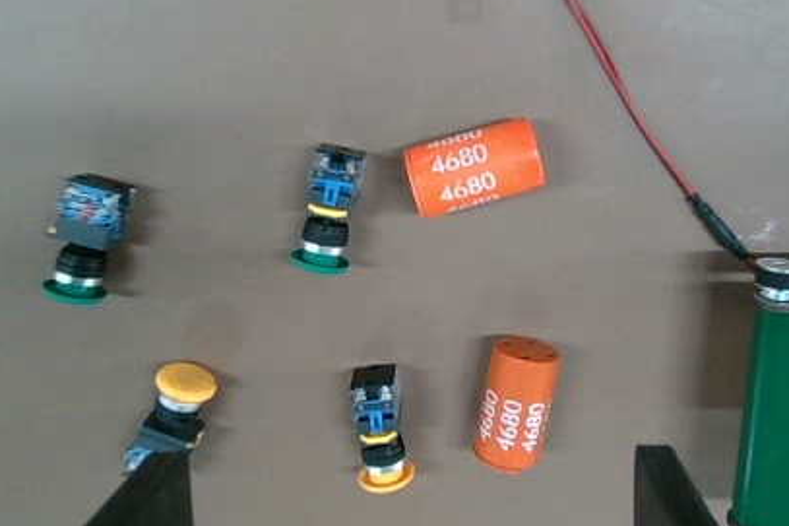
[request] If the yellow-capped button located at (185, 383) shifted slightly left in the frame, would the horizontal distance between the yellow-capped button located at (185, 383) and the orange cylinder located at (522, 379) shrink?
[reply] No.
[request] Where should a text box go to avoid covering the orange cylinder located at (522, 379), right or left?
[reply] Left.
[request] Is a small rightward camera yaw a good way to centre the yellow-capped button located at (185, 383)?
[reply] No.
